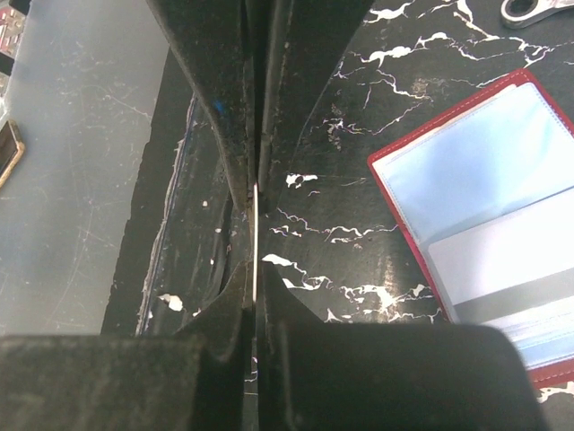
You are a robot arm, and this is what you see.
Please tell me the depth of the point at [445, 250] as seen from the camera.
22.8 centimetres.

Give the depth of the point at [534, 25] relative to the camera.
24.2 centimetres.

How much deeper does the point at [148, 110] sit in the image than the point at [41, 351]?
37.2 centimetres.

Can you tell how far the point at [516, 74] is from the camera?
23.6 centimetres.

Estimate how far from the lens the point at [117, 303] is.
36.4 centimetres.

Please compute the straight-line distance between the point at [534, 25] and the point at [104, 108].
41.8 centimetres.

